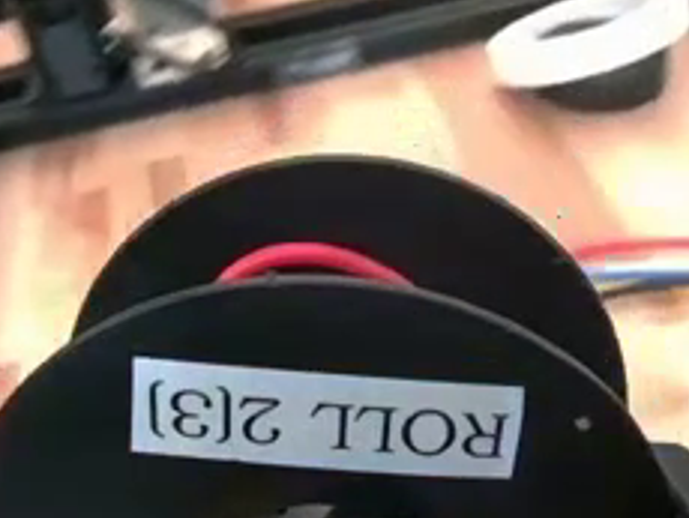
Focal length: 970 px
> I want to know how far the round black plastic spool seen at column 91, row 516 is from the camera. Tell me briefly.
87mm or so.
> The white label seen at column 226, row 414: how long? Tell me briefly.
around 33mm
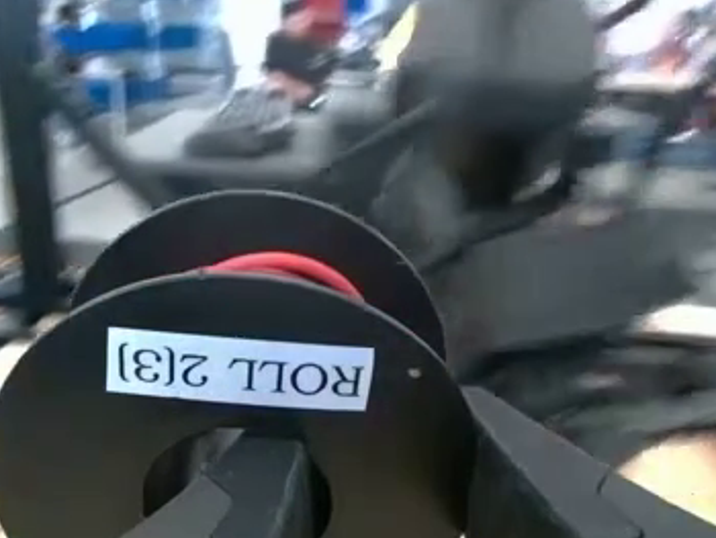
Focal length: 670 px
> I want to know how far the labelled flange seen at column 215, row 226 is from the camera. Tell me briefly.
107mm or so.
